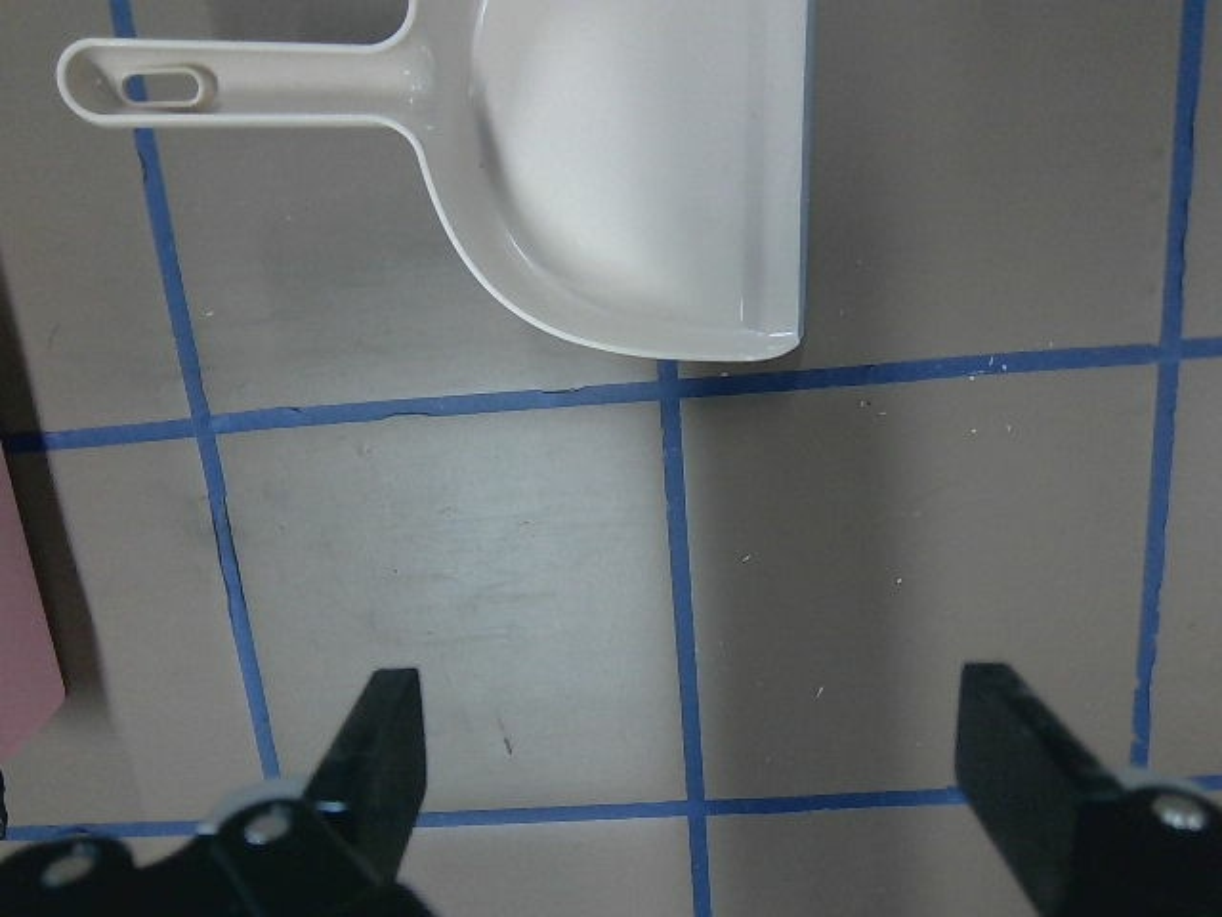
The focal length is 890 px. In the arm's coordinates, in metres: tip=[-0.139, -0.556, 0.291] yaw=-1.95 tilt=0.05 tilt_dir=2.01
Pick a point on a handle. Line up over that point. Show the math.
Handle: at (117, 81)
Going straight down, the gripper lands at: (681, 394)
Error right in the image ~ -0.213 m
Error up in the image ~ 0.137 m
Image right, in the arm's axes = (cos(yaw), sin(yaw)) = (cos(-1.95), sin(-1.95)) = (-0.370, -0.929)
Image up, in the arm's axes = (-sin(yaw), cos(yaw)) = (0.929, -0.370)
Move = error right * image right + error up * image up = -0.213 * (-0.370, -0.929) + 0.137 * (0.929, -0.370) = (0.206, 0.147) m
Goal = tip + move = (-0.139, -0.556) + (0.206, 0.147) = (0.067, -0.409) m
Length of the move = sqrt(0.206**2 + 0.147**2) = 0.253 m
Lined up already (within 0.02 m)? 0.253 >= 0.02, so no
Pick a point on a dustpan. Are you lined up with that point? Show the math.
Dustpan: at (613, 148)
Going straight down, the gripper lands at: (681, 394)
Error right in the image ~ -0.030 m
Error up in the image ~ 0.115 m
Image right, in the arm's axes = (cos(yaw), sin(yaw)) = (cos(-1.95), sin(-1.95)) = (-0.370, -0.929)
Image up, in the arm's axes = (-sin(yaw), cos(yaw)) = (0.929, -0.370)
Move = error right * image right + error up * image up = -0.030 * (-0.370, -0.929) + 0.115 * (0.929, -0.370) = (0.118, -0.015) m
Goal = tip + move = (-0.139, -0.556) + (0.118, -0.015) = (-0.021, -0.571) m
Length of the move = sqrt(0.118**2 + (-0.015)**2) = 0.119 m
Lined up (within 0.02 m)? 0.119 >= 0.02, so no
